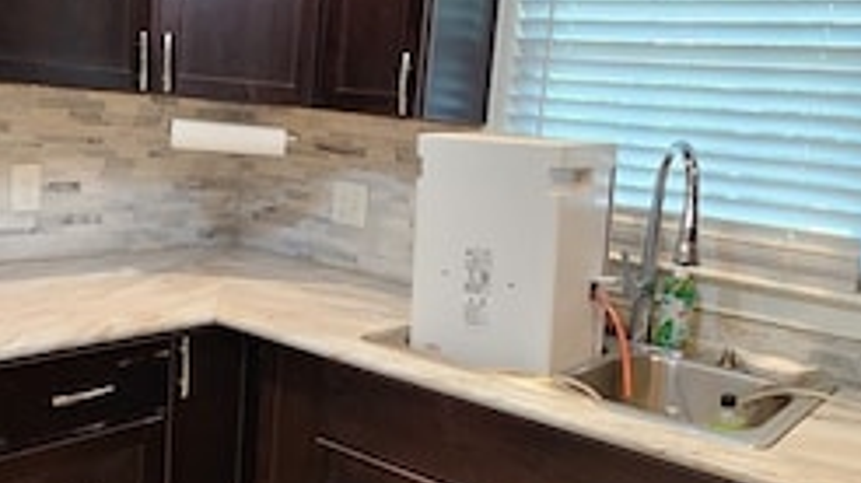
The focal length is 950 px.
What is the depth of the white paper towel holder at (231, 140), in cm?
232.2
